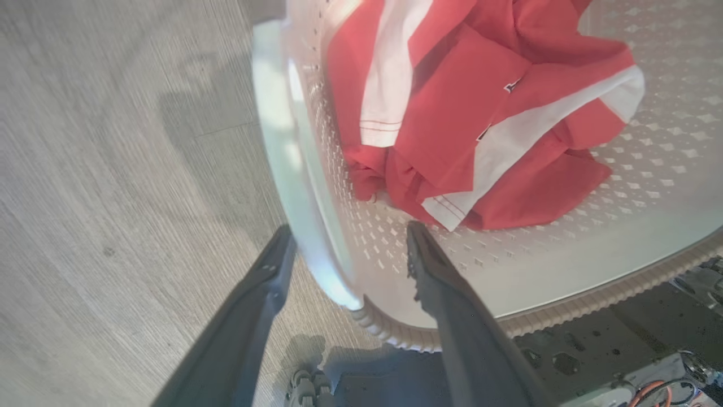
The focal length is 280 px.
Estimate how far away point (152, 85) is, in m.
0.212
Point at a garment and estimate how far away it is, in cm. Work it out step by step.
Pixel: (526, 89)
Opposite edges: (337, 115), (632, 115)
Apparent size = 632 - 337 = 295 px
Real size ≈ 19.1 cm
Distance from the camera = focal length * real size / apparent size = 280 * 19.1 / 295 = 18.1 cm
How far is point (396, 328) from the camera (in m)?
0.150
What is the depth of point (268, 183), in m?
0.260
